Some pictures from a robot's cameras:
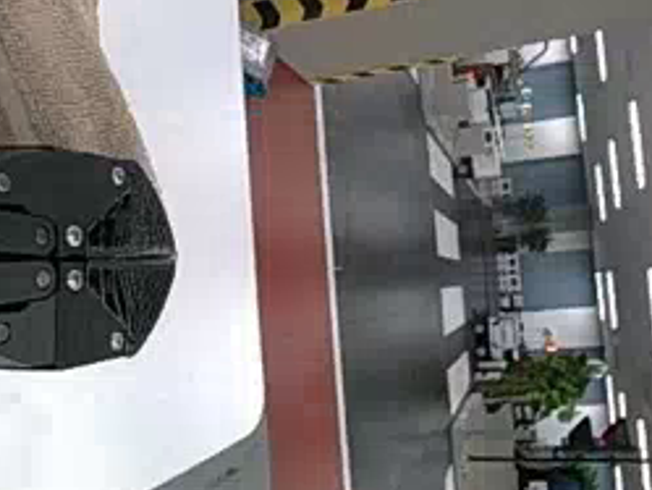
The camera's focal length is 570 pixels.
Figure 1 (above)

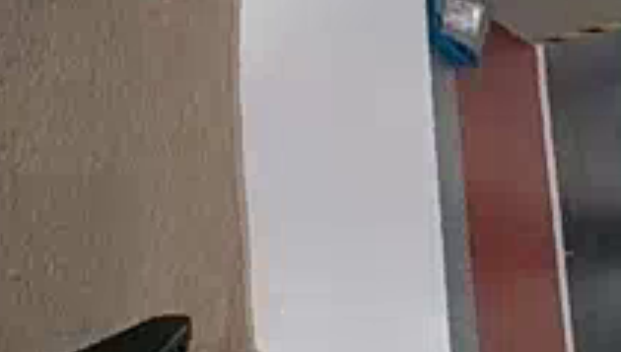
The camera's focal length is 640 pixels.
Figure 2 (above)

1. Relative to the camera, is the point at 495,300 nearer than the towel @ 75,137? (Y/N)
N
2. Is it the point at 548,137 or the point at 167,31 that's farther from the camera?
The point at 548,137
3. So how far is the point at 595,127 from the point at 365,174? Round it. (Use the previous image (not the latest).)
7.0 metres
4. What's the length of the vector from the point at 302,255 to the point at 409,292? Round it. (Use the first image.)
2.4 metres
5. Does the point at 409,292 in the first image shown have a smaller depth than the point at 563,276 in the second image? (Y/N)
N
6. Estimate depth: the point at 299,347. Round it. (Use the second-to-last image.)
2.7 metres
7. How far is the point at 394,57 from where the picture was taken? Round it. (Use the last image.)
0.5 metres
